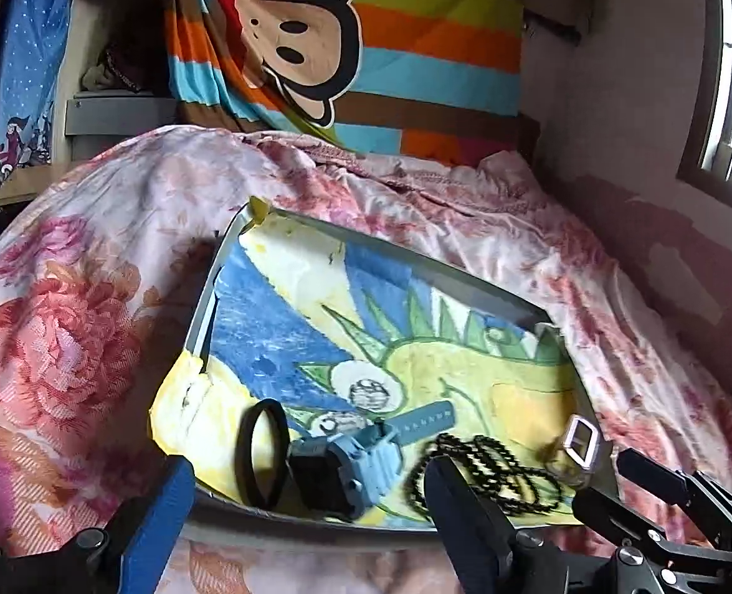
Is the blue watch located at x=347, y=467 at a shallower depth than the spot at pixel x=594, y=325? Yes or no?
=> yes
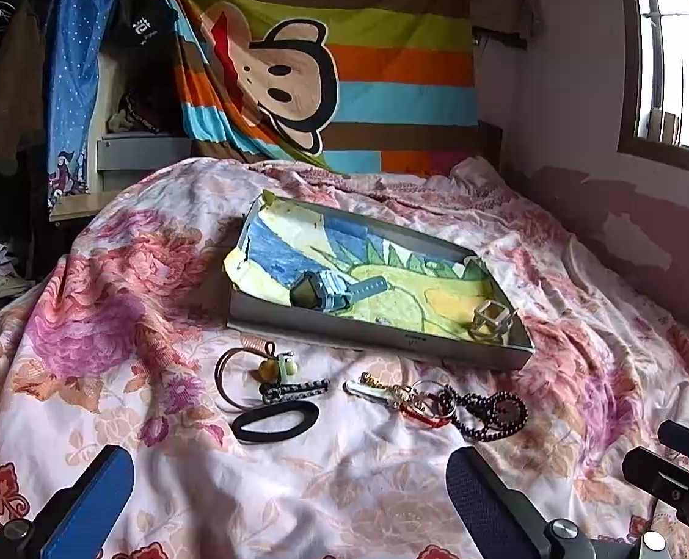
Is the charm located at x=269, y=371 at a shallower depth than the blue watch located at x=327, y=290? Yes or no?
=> yes
